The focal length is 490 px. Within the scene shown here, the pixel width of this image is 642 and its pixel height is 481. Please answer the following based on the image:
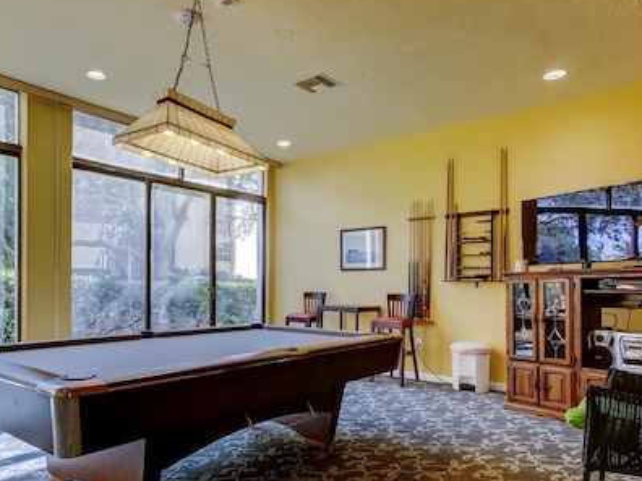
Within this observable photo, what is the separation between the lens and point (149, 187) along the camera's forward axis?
5.66 metres

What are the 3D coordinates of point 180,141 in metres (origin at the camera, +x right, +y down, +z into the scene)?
(-0.96, -0.67, 3.24)

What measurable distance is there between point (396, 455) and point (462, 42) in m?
3.04

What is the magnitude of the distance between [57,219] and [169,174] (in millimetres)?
1671

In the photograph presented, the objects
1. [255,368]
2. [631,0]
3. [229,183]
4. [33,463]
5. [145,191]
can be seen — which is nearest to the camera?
[255,368]

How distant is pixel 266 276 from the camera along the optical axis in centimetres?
729

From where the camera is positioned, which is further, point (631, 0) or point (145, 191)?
point (145, 191)

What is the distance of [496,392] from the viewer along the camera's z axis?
535 centimetres

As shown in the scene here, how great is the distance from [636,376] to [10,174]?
5137mm

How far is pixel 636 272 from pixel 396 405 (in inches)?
84.8

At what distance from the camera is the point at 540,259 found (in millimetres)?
4939

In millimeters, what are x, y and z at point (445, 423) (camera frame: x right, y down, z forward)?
(972, 1484, 4055)

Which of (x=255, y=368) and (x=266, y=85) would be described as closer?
(x=255, y=368)

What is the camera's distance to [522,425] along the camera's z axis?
413cm

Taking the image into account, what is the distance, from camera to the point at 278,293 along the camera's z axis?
7305 mm

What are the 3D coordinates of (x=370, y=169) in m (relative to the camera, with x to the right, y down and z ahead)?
(0.59, -0.91, 6.58)

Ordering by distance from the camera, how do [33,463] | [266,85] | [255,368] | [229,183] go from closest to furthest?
[255,368] < [33,463] < [266,85] < [229,183]

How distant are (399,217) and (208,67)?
3099mm

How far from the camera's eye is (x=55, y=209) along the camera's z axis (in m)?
4.57

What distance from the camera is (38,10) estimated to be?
316 centimetres

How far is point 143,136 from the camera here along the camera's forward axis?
9.22 feet

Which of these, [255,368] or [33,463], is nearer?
[255,368]

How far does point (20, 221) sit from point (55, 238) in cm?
37
